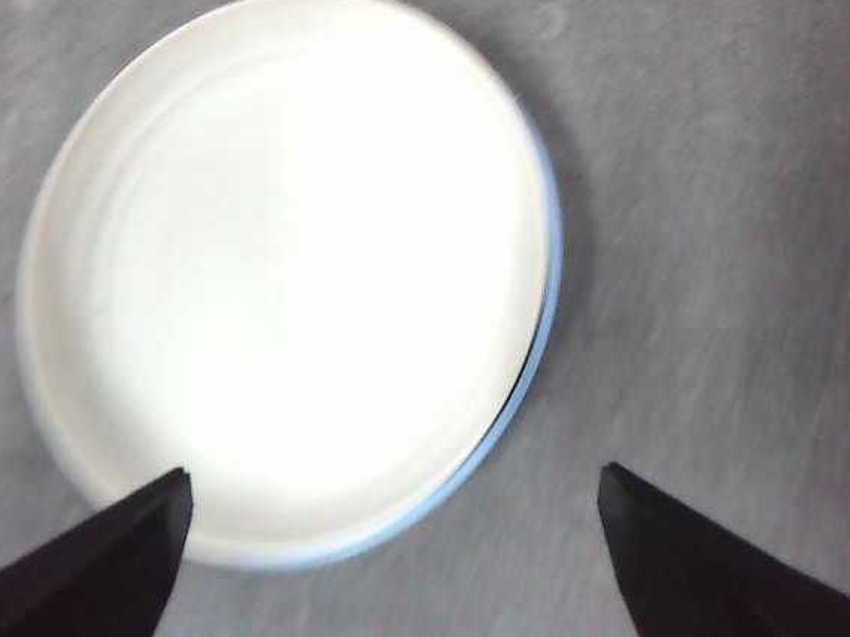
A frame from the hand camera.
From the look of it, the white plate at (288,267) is 271 mm from the camera.
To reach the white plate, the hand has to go left.
